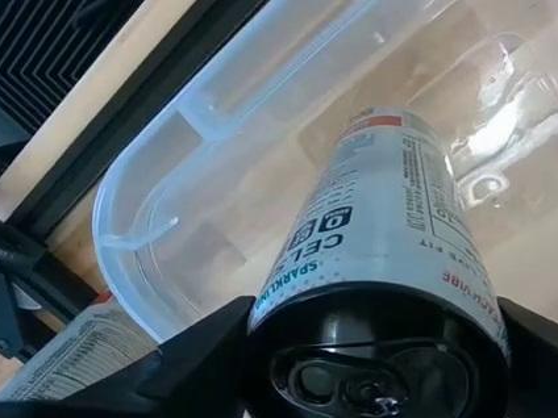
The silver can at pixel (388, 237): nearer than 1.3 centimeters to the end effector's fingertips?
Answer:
No.
